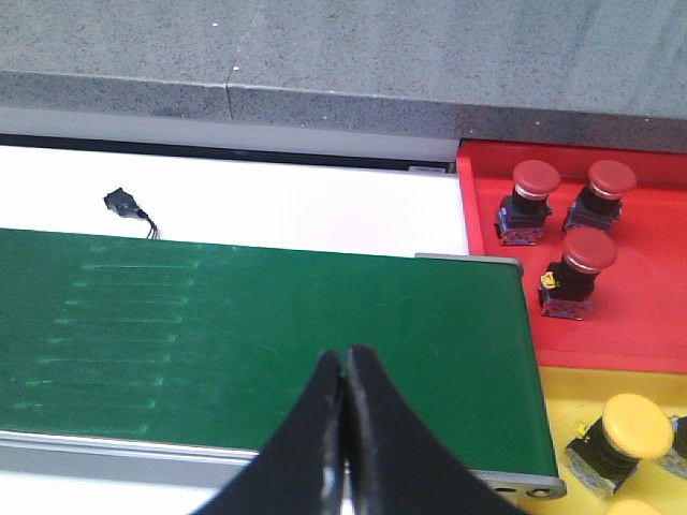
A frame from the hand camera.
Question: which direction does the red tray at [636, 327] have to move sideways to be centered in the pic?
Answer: left

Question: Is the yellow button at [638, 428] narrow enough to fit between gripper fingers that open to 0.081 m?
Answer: yes

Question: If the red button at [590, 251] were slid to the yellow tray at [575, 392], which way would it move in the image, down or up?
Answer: down

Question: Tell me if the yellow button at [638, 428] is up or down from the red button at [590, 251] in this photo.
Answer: down

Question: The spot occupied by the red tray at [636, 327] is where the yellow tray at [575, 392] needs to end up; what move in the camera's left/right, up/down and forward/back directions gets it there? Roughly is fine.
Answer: 0.07 m to the right; 0.04 m up; 0.05 m forward

